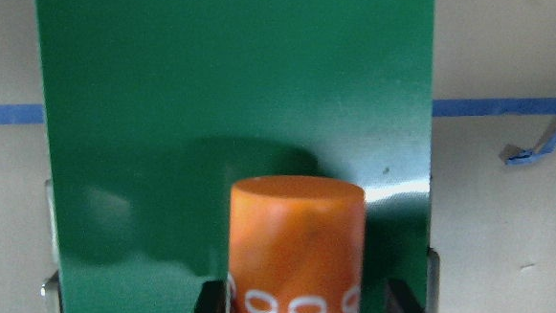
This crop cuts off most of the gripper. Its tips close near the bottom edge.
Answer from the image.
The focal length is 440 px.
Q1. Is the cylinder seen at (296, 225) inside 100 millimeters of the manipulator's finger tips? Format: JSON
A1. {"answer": true}

